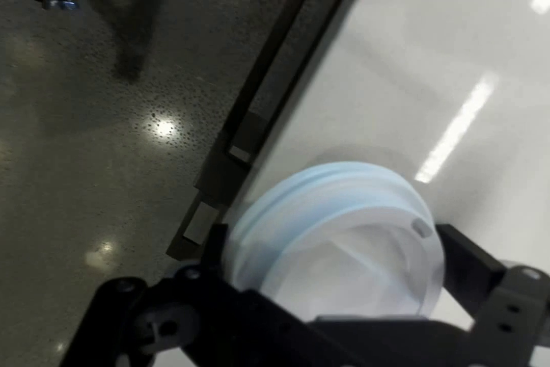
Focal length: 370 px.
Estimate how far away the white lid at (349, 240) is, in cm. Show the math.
Physical size ≈ 7.8 cm
Opposite edges: (226, 243), (439, 238)
Apparent size = √((439 - 226)² + (243 - 238)²) = 213 px
Distance from the camera = focal length · physical size / apparent size = 370 · 7.8 / 213 = 13.5 cm
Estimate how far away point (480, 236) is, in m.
0.161
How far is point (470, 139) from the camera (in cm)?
15.0
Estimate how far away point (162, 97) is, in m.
1.036
